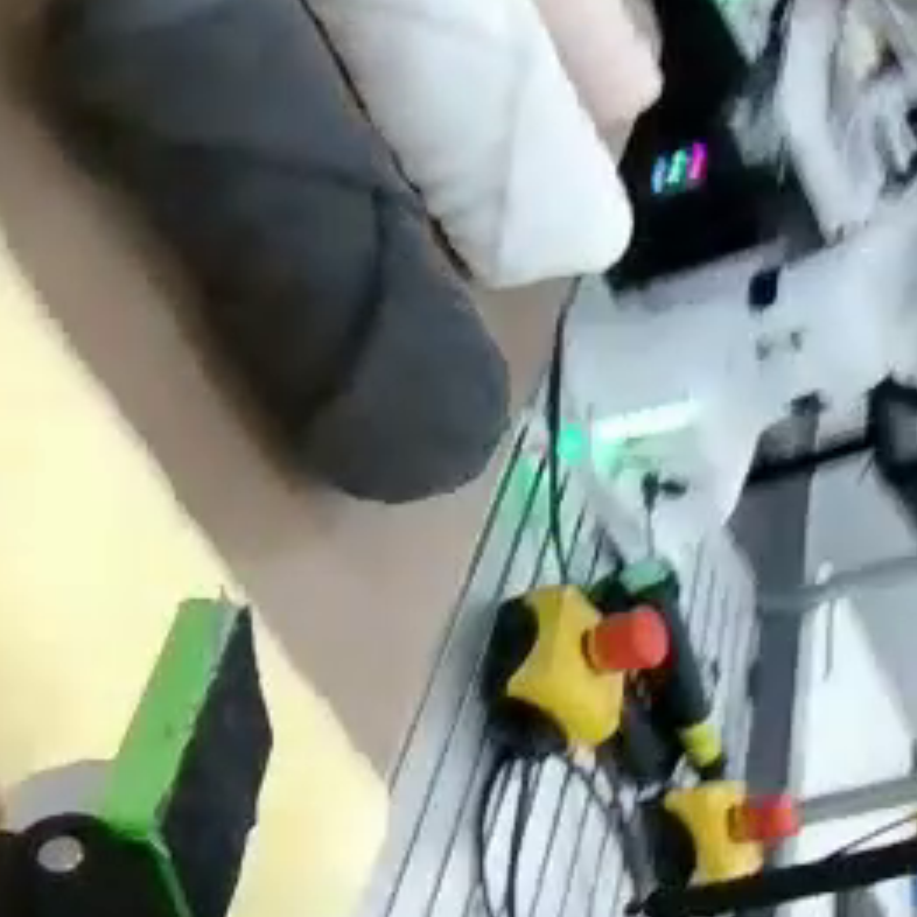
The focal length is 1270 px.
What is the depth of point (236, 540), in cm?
38.4
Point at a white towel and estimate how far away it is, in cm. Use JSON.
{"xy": [435, 29], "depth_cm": 52.3}
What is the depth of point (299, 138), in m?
0.371
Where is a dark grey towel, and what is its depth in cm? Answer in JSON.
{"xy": [194, 82], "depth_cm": 35.1}
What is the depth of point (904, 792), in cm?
96.5
